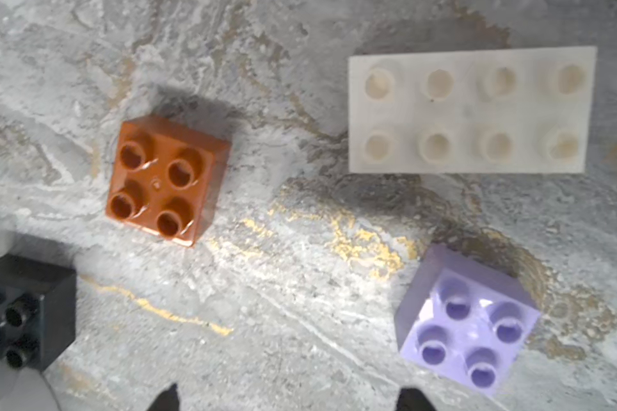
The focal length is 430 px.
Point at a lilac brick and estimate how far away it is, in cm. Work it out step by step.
Position in the image: (467, 314)
Endpoints: (439, 374), (490, 268)
Apparent span = √((490 - 439)² + (374 - 268)²) = 118 px
Actual span ≈ 3.5 cm
Distance from the camera = focal length × actual span / apparent span = 430 × 3.5 / 118 = 12.8 cm
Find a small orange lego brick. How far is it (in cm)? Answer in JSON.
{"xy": [168, 159], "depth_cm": 13.6}
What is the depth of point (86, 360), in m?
0.180
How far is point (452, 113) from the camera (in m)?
0.118
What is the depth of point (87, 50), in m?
0.152
